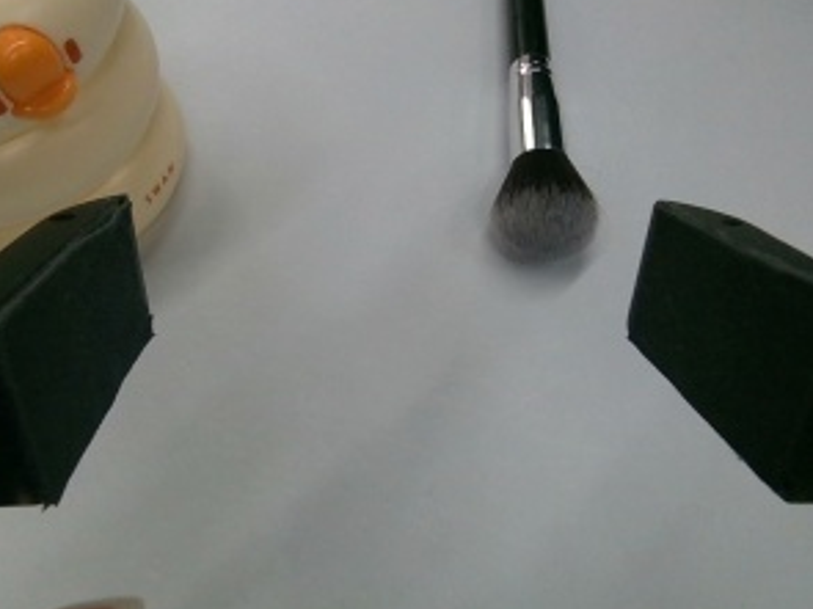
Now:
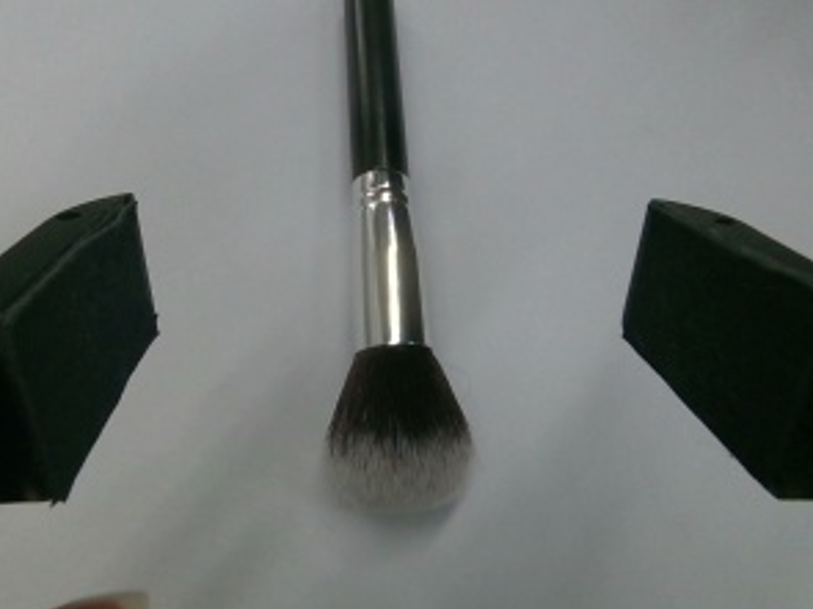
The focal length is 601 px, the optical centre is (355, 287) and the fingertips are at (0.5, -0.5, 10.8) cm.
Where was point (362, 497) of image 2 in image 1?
[522, 231]
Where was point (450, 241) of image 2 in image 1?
[577, 112]
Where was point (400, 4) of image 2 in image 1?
out of view
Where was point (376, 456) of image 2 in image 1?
[535, 198]
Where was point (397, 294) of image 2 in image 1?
[544, 121]
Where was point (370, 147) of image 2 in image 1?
[524, 39]
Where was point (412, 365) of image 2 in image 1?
[556, 159]
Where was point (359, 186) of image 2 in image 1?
[516, 65]
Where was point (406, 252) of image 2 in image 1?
[550, 100]
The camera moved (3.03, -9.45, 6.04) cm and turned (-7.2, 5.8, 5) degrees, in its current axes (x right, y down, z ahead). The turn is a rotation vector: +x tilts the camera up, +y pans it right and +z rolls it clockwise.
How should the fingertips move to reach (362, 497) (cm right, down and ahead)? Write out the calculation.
Match in image 1: (522, 231)
Lens distortion: small
With the camera's turn undone = (522, 231) rotated by (7.2, -5.8, -5) degrees = (452, 144)
Parallax in y = 144 - 497 = -353 px
Pixels from centre = 144 - 287 = -143 px
Depth = (focal length * move down - pixels from centre * move ahead) / parallax = (601 * (-9.45) - (-143) * 6.04) / (-353) = (-5679.45 - (-863.72)) / (-353) = -4815.73 / (-353) = 13.6 cm
Right of the camera = (x - centre x) * depth / focal length = (362 - 355) * 13.6 / 601 = 0.2 cm
Down from the camera = (y - centre y) * depth / focal length = (497 - 287) * 13.6 / 601 = 4.8 cm
Offset = (right, down, depth) - fingertips = (0.2, 4.8, 13.6) - (0.5, -0.5, 10.8) = (-0.3, 5.3, 2.8) cm
If I closed now, would that point be between the fingertips? no
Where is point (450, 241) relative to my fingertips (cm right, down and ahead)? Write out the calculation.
Match in image 1: (577, 112)
Lens distortion: small
With the camera's turn undone = (577, 112) rotated by (7.2, -5.8, -5) degrees = (499, 17)
Parallax in y = 17 - 241 = -224 px
Pixels from centre = 17 - 287 = -270 px
Depth = (focal length * move down - pixels from centre * move ahead) / parallax = (601 * (-9.45) - (-270) * 6.04) / (-224) = (-5679.45 - (-1630.8)) / (-224) = -4048.65 / (-224) = 18.1 cm
Right of the camera = (x - centre x) * depth / focal length = (450 - 355) * 18.1 / 601 = 2.9 cm
Down from the camera = (y - centre y) * depth / focal length = (241 - 287) * 18.1 / 601 = -1.4 cm
Offset = (right, down, depth) - fingertips = (2.9, -1.4, 18.1) - (0.5, -0.5, 10.8) = (2.4, -0.9, 7.3) cm
If I closed now, would that point be between the fingertips? no
